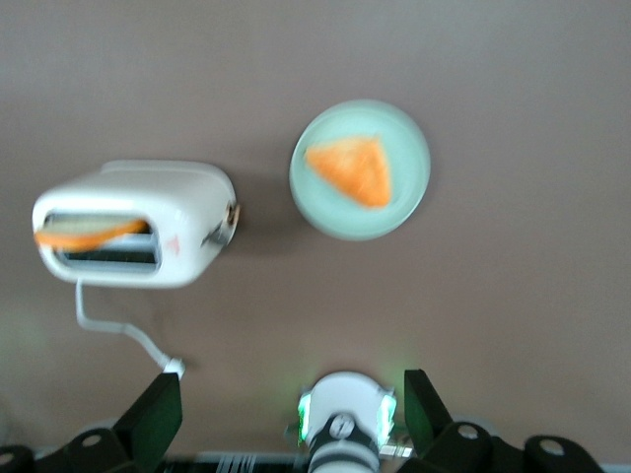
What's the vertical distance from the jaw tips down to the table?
17.7 in.

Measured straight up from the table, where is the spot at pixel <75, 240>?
8.5 in.

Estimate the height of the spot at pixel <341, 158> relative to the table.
1.7 in.

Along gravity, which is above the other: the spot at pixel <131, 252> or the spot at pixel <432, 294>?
The spot at pixel <131, 252>.

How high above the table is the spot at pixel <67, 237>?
8.5 in.

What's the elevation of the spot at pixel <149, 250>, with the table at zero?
5.8 in.

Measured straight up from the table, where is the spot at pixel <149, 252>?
5.8 in.

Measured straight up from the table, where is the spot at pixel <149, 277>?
6.3 in.

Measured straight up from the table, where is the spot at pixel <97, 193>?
6.0 in.

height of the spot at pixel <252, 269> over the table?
0.0 in.

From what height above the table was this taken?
22.4 in.

